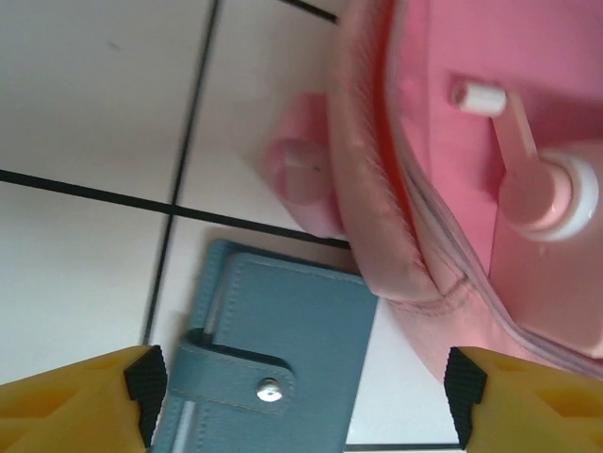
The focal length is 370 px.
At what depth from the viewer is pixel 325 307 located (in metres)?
0.16

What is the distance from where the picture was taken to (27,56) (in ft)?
0.43

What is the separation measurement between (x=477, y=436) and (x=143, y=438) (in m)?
0.07

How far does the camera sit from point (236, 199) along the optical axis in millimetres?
160

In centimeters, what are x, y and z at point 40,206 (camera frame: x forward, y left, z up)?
(13.6, 9.6, 0.8)

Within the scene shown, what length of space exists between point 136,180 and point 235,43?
70 millimetres

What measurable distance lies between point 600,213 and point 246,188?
135mm

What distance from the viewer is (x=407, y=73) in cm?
12.9

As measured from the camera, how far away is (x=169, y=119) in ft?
0.49

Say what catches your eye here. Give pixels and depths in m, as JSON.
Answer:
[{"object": "teal snap wallet", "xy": [284, 350], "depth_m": 0.157}, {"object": "pink pump bottle", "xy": [533, 180], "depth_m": 0.142}]

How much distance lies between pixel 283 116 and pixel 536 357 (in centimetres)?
14.8

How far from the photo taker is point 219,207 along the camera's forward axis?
0.16 meters

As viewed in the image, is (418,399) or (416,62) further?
(418,399)

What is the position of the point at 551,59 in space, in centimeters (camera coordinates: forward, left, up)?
(17.7, -12.1, 8.1)

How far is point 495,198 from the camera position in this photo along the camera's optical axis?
17.1 centimetres

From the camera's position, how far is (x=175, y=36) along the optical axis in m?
0.15
